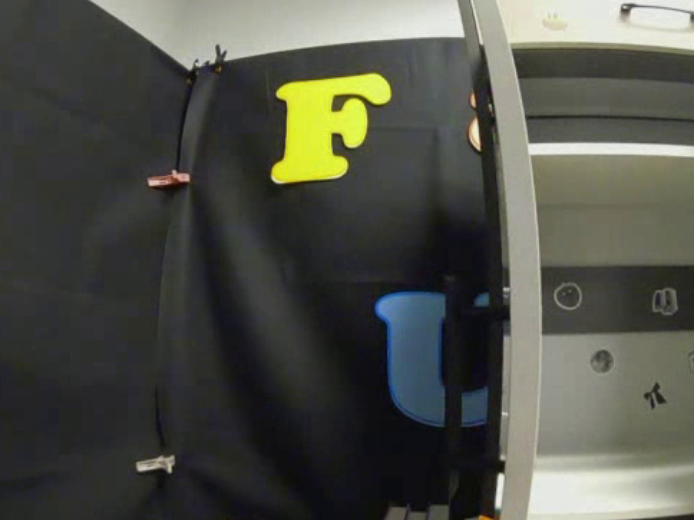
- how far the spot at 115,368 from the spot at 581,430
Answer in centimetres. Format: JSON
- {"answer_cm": 89.9}
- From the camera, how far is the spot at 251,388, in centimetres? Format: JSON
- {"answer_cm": 101.9}
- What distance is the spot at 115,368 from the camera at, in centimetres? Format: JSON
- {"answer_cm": 83.2}
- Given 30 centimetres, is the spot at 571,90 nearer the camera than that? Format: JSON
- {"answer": false}
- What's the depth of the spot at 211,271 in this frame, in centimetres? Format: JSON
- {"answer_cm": 106.2}
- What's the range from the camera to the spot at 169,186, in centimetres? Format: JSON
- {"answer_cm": 105.8}
